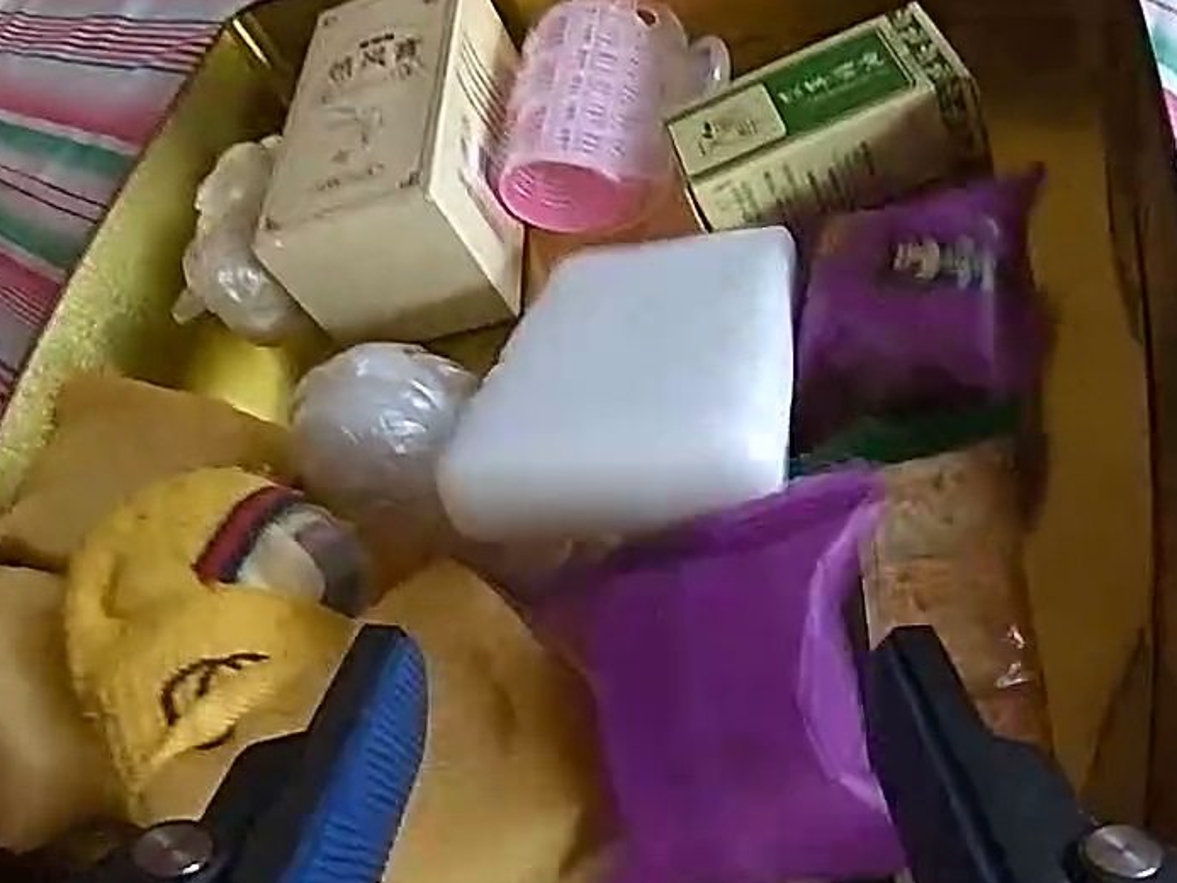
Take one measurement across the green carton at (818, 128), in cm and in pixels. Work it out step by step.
Physical span: about 7.1 cm
Opposite edges: (682, 174), (972, 77)
Span in pixels = sqrt((972 - 682)^2 + (174 - 77)^2) = 306 px
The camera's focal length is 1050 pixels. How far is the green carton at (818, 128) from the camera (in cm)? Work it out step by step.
Distance from the camera = focal length * physical span / span in pixels = 1050 * 7.1 / 306 = 24.4 cm
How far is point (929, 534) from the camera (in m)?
0.178
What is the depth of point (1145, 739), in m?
0.166
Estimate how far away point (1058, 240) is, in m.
0.228
